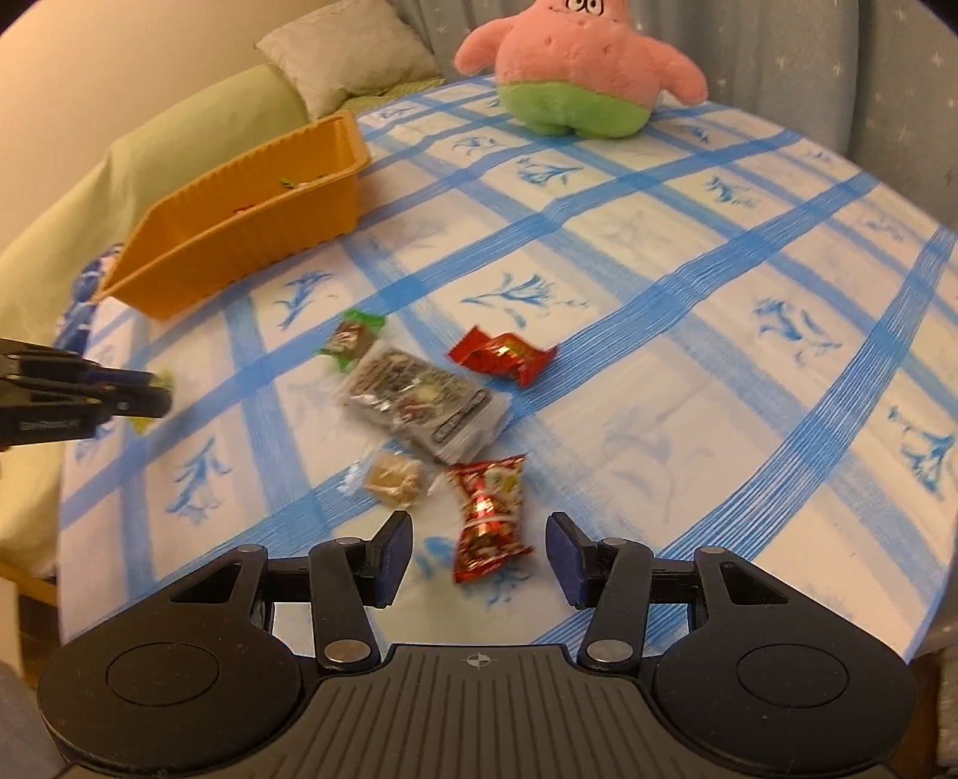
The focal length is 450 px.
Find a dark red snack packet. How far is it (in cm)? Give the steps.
Position in the image: (503, 355)
Endpoints: (458, 342), (544, 367)
Size in the image = sqrt((544 - 458)^2 + (367 - 342)^2) = 90 px
Actual size: about 4.5 cm
Depth = focal length * actual size / size in the image = 450 * 4.5 / 90 = 22.5 cm
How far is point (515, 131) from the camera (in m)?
0.424
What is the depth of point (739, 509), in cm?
16.6
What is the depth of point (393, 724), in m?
0.044
